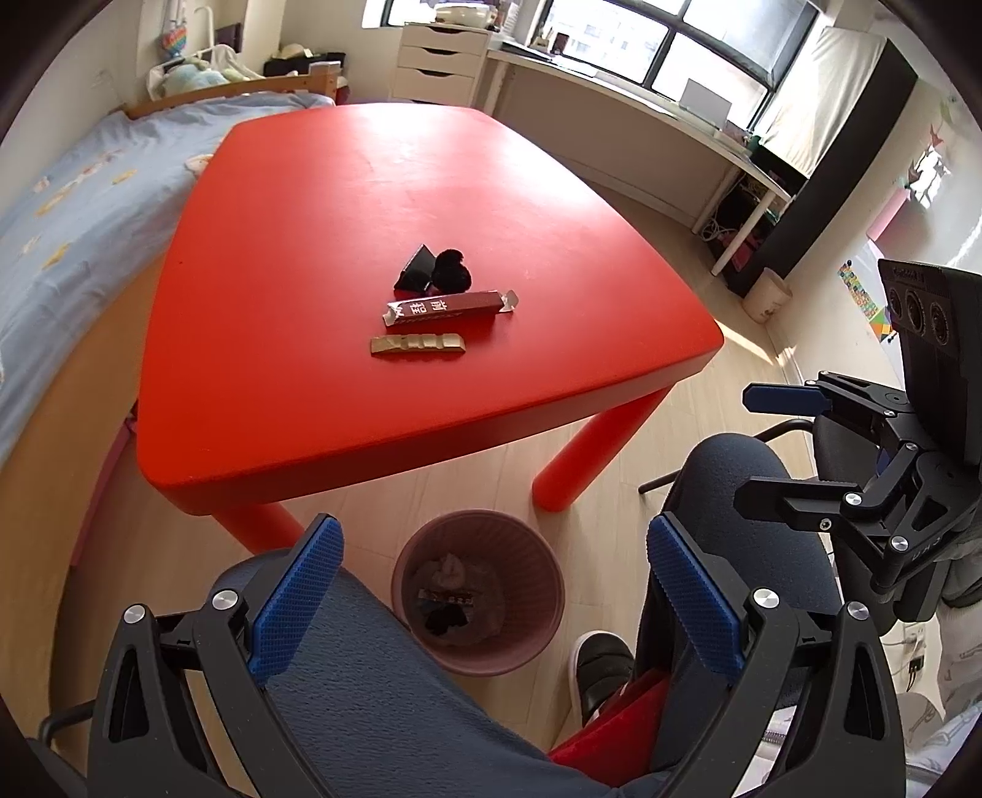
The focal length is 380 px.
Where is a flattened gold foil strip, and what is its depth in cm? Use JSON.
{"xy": [418, 345], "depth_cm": 22.7}
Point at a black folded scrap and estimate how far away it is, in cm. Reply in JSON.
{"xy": [416, 271], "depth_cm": 25.0}
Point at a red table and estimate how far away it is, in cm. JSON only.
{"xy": [277, 381], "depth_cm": 19.4}
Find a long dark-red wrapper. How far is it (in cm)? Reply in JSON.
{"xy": [445, 309], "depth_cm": 23.7}
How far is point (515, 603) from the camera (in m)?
0.54
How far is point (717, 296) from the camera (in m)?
1.47
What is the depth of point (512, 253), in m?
0.32
